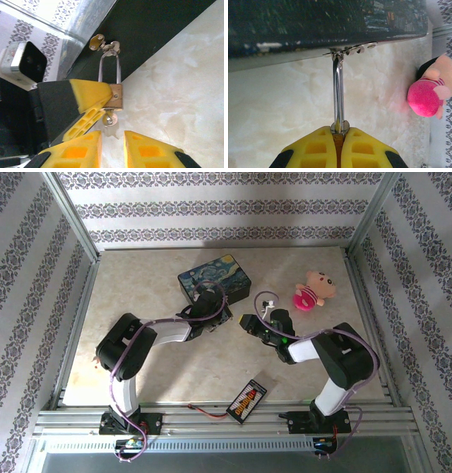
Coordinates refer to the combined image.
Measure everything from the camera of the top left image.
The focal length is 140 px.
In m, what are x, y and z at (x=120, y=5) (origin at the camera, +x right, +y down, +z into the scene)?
(0.008, -0.074, 0.127)

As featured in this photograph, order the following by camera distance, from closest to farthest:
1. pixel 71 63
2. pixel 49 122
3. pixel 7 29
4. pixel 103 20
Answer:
pixel 49 122
pixel 103 20
pixel 71 63
pixel 7 29

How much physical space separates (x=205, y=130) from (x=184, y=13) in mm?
118

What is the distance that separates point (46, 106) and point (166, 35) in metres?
0.152

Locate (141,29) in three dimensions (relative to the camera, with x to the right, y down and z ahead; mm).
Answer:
(33, -63, 151)

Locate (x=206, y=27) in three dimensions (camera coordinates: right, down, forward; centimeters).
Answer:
(9.6, -5.9, 13.8)

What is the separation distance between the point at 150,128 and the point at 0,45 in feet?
2.434

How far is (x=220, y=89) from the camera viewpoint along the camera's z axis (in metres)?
0.114

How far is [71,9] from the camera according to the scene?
1.936 feet

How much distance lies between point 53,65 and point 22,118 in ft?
2.194

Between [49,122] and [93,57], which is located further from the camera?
[93,57]

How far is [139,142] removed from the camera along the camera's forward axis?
0.241 ft

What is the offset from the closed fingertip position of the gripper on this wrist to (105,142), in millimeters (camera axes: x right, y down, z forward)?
(-11, 56, 126)

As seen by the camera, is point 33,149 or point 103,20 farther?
point 103,20

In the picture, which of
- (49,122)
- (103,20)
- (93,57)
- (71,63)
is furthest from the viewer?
(71,63)

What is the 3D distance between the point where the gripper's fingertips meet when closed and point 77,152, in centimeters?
2.9

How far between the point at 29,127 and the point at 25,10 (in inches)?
29.10

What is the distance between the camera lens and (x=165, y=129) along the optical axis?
0.469ft

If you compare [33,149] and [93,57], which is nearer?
[33,149]

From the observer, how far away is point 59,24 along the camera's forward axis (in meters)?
0.713

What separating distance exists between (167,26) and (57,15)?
0.644 meters

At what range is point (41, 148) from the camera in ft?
0.374

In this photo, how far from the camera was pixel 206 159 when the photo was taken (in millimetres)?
108

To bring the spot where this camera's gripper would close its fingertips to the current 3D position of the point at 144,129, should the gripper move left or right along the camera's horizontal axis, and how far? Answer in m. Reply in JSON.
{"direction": "right", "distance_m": 0.038}

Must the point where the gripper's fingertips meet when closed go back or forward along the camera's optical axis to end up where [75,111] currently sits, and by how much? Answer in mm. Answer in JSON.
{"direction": "forward", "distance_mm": 22}

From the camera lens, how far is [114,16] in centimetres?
13.4

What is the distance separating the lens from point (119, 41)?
16.0 cm
